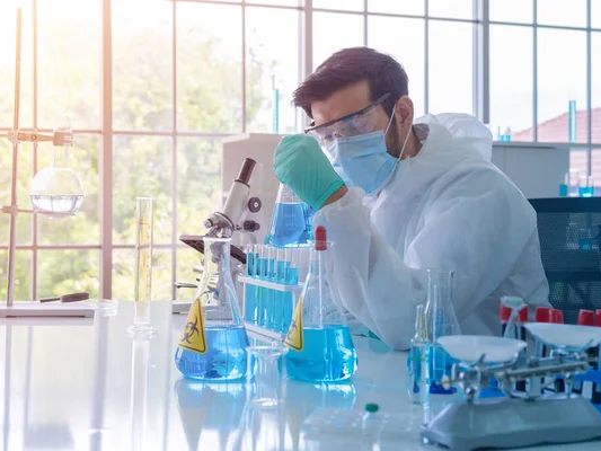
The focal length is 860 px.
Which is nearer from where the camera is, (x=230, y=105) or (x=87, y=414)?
(x=87, y=414)

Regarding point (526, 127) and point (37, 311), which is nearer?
point (37, 311)

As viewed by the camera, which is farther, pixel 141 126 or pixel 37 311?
pixel 141 126

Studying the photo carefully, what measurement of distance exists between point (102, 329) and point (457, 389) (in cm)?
89

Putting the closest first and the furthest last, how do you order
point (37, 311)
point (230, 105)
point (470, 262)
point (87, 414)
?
point (87, 414)
point (470, 262)
point (37, 311)
point (230, 105)

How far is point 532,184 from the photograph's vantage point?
484cm

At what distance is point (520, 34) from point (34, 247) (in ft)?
11.2

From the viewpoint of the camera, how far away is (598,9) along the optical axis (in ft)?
20.0

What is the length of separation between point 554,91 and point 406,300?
15.4ft

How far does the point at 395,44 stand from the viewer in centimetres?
563

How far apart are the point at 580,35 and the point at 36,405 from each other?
5643 millimetres

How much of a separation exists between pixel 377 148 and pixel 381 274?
41 centimetres

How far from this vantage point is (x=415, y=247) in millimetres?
1720

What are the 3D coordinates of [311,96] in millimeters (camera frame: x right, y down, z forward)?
(24, -273, 1826)

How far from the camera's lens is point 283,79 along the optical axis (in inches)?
227

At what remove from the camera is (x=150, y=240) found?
174 cm

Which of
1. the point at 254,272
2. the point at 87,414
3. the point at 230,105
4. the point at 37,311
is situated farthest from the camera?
the point at 230,105

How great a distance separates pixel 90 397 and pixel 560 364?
59 centimetres

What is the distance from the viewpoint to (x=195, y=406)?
105 centimetres

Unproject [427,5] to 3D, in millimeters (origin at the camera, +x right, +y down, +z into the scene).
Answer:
(839, -1452, 5696)

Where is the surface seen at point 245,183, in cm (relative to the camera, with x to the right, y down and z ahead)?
(-13, -10, 200)

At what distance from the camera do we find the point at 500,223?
1.73 meters

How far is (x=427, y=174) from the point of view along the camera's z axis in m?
1.88
